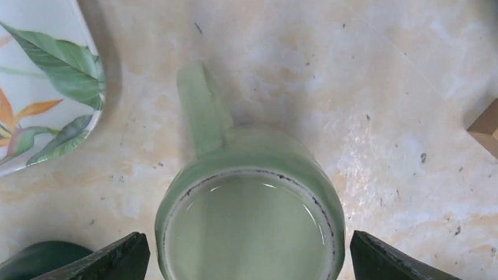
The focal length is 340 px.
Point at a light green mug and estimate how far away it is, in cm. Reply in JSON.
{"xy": [249, 220], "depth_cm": 13.2}
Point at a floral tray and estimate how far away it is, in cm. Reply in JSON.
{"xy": [13, 86], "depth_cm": 20.4}
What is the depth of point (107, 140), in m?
0.22
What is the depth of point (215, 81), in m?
0.20
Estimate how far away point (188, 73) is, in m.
0.20
